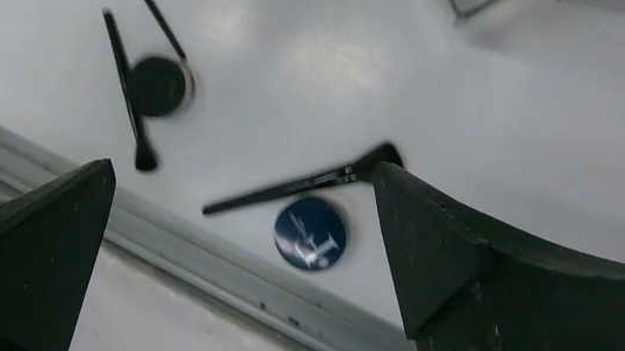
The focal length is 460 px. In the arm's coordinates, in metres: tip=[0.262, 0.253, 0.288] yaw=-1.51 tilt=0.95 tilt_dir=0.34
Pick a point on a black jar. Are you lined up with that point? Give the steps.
Black jar: at (161, 85)
Spot straight below the gripper: (366, 144)
Gap right in the picture ≈ -0.186 m
Gap up in the picture ≈ 0.053 m
Picture right, in the arm's axes = (cos(yaw), sin(yaw)) = (cos(-1.51), sin(-1.51)) = (0.061, -0.998)
Picture up, in the arm's axes = (-sin(yaw), cos(yaw)) = (0.998, 0.061)
Move = gap right × picture right + gap up × picture up = -0.186 × (0.061, -0.998) + 0.053 × (0.998, 0.061) = (0.042, 0.189) m
Goal = tip + move = (0.262, 0.253) + (0.042, 0.189) = (0.304, 0.442) m
Length of the move = √(0.042² + 0.189²) = 0.194 m
Lined up (within 0.02 m)? 0.194 ≥ 0.02, so no
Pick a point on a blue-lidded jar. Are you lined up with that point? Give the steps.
Blue-lidded jar: at (310, 233)
Spot straight below the gripper: (366, 144)
Gap right in the picture ≈ -0.043 m
Gap up in the picture ≈ -0.076 m
Picture right, in the arm's axes = (cos(yaw), sin(yaw)) = (cos(-1.51), sin(-1.51)) = (0.061, -0.998)
Picture up, in the arm's axes = (-sin(yaw), cos(yaw)) = (0.998, 0.061)
Move = gap right × picture right + gap up × picture up = -0.043 × (0.061, -0.998) + (-0.076) × (0.998, 0.061) = (-0.078, 0.038) m
Goal = tip + move = (0.262, 0.253) + (-0.078, 0.038) = (0.184, 0.291) m
Length of the move = √((-0.078)² + 0.038²) = 0.087 m
Lined up (within 0.02 m)? 0.087 ≥ 0.02, so no
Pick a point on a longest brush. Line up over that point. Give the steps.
Longest brush: at (302, 182)
Spot straight below the gripper: (366, 144)
Gap right in the picture ≈ -0.055 m
Gap up in the picture ≈ -0.035 m
Picture right, in the arm's axes = (cos(yaw), sin(yaw)) = (cos(-1.51), sin(-1.51)) = (0.061, -0.998)
Picture up, in the arm's axes = (-sin(yaw), cos(yaw)) = (0.998, 0.061)
Move = gap right × picture right + gap up × picture up = -0.055 × (0.061, -0.998) + (-0.035) × (0.998, 0.061) = (-0.038, 0.053) m
Goal = tip + move = (0.262, 0.253) + (-0.038, 0.053) = (0.224, 0.306) m
Length of the move = √((-0.038)² + 0.053²) = 0.065 m
Lined up already (within 0.02 m)? 0.065 ≥ 0.02, so no
